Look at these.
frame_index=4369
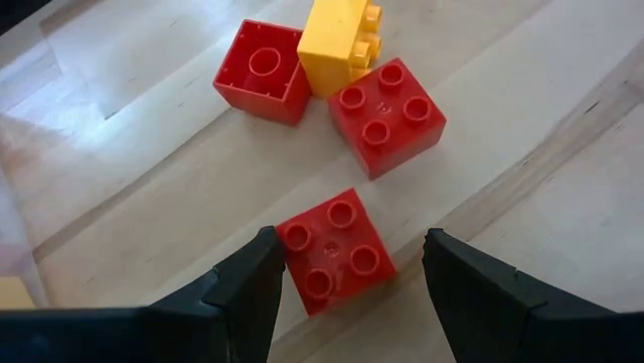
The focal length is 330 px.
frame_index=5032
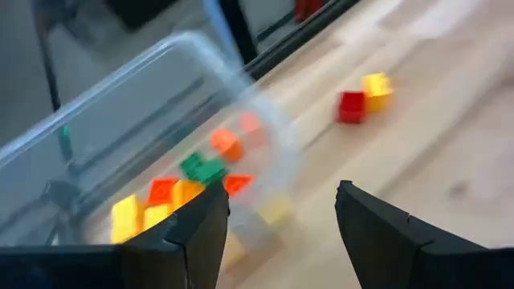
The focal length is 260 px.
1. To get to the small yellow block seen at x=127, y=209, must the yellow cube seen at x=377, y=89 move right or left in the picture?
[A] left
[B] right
A
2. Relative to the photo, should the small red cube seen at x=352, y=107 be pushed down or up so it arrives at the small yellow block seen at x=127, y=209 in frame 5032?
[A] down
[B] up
A
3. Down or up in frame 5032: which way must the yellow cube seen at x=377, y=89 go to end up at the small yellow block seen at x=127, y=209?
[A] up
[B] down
B
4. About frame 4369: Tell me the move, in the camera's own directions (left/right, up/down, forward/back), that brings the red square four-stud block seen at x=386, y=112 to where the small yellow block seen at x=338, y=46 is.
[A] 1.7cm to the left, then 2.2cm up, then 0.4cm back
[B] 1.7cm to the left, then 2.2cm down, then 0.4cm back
A
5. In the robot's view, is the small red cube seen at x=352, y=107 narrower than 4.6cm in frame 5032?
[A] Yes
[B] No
A
